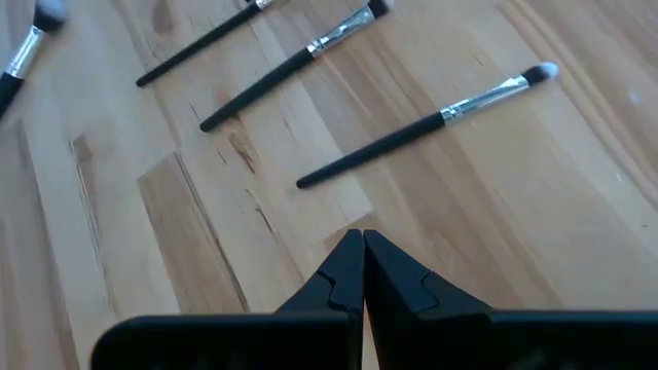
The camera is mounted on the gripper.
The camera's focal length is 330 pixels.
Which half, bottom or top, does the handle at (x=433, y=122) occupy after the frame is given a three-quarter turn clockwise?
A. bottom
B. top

B

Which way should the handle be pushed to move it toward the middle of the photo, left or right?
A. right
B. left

B

